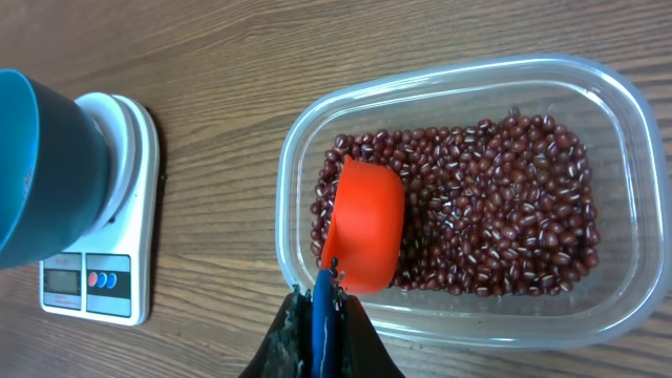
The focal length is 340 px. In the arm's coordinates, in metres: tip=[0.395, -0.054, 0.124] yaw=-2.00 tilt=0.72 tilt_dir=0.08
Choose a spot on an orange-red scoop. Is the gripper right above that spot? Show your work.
Orange-red scoop: pixel (364, 225)
Spot straight below the gripper: (408, 282)
Offset right in the picture ≈ -0.006 m
Offset up in the picture ≈ 0.028 m
Picture right, in the arm's axes = (cos(yaw), sin(yaw)) = (cos(-2.00), sin(-2.00)) = (-0.416, -0.909)
Picture up, in the arm's axes = (-sin(yaw), cos(yaw)) = (0.909, -0.416)
Move = offset right × picture right + offset up × picture up = -0.006 × (-0.416, -0.909) + 0.028 × (0.909, -0.416) = (0.028, -0.006) m
New position = tip + move = (0.395, -0.054) + (0.028, -0.006) = (0.423, -0.060) m
Distance to move = √(0.028² + (-0.006)²) = 0.029 m
Lined up (within 0.02 m)? 0.029 ≥ 0.02, so no
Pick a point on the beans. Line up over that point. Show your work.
Beans: pixel (494, 200)
Spot straight below the gripper: (408, 282)
Offset right in the picture ≈ 0.046 m
Offset up in the picture ≈ 0.043 m
Picture right, in the arm's axes = (cos(yaw), sin(yaw)) = (cos(-2.00), sin(-2.00)) = (-0.416, -0.909)
Picture up, in the arm's axes = (-sin(yaw), cos(yaw)) = (0.909, -0.416)
Move = offset right × picture right + offset up × picture up = 0.046 × (-0.416, -0.909) + 0.043 × (0.909, -0.416) = (0.020, -0.060) m
New position = tip + move = (0.395, -0.054) + (0.020, -0.060) = (0.415, -0.114) m
Distance to move = √(0.020² + (-0.060)²) = 0.063 m
Lined up already (within 0.02 m)? 0.063 ≥ 0.02, so no
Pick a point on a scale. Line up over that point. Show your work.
Scale: pixel (106, 252)
Spot straight below the gripper: (408, 282)
Offset right in the picture ≈ -0.278 m
Offset up in the picture ≈ 0.015 m
Picture right, in the arm's axes = (cos(yaw), sin(yaw)) = (cos(-2.00), sin(-2.00)) = (-0.416, -0.909)
Picture up, in the arm's axes = (-sin(yaw), cos(yaw)) = (0.909, -0.416)
Move = offset right × picture right + offset up × picture up = -0.278 × (-0.416, -0.909) + 0.015 × (0.909, -0.416) = (0.129, 0.246) m
New position = tip + move = (0.395, -0.054) + (0.129, 0.246) = (0.524, 0.192) m
Distance to move = √(0.129² + 0.246²) = 0.278 m
Lined up already (within 0.02 m)? 0.278 ≥ 0.02, so no
